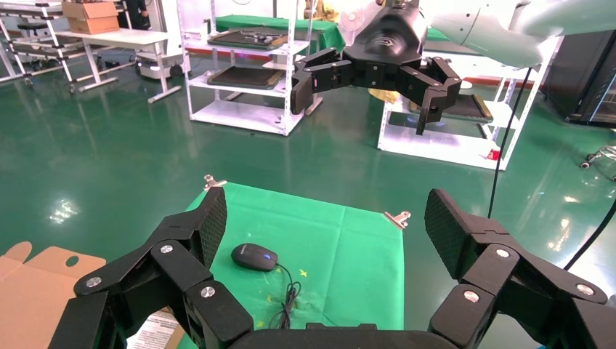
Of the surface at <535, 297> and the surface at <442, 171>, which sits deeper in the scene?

the surface at <442, 171>

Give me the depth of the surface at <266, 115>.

3.03 m

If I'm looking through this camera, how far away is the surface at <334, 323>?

0.60 m

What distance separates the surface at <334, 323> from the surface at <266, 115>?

2.62 m

